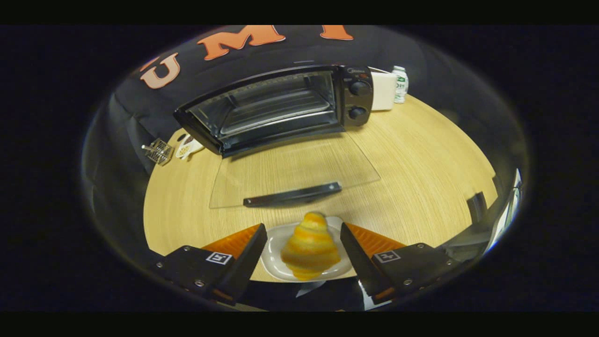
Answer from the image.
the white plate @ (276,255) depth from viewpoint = 21.7 centimetres
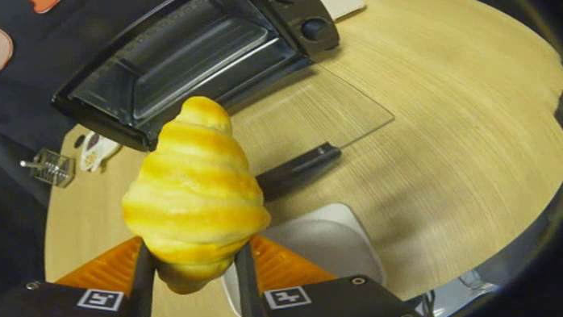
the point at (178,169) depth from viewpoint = 11.1 centimetres
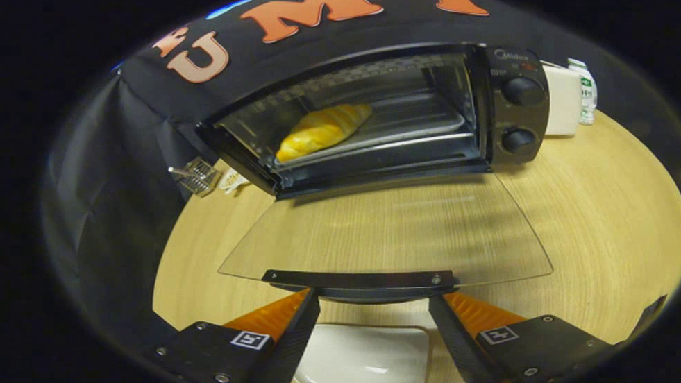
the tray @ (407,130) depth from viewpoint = 26.0 centimetres
